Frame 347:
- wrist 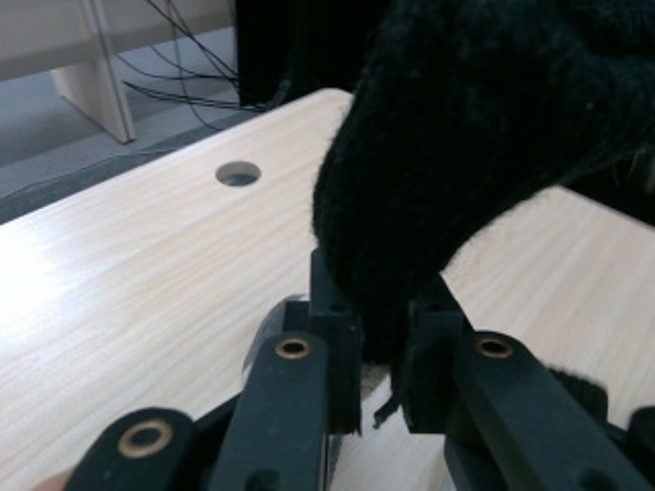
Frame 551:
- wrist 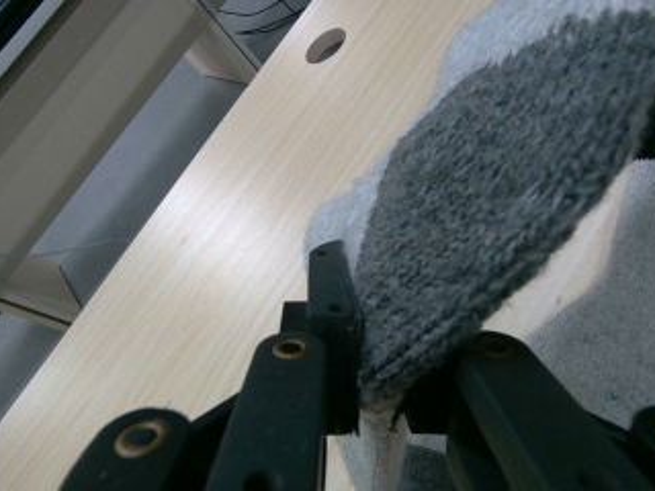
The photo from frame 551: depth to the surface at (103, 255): 190 cm
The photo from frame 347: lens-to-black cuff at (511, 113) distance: 6 cm
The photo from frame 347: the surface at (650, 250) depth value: 44 cm
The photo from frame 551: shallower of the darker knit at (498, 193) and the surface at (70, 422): The darker knit at (498, 193)
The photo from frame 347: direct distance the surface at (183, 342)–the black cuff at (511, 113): 32 cm
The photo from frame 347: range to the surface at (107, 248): 40 cm
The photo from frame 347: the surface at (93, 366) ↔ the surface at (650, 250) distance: 51 cm
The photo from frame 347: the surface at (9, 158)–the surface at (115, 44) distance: 59 cm
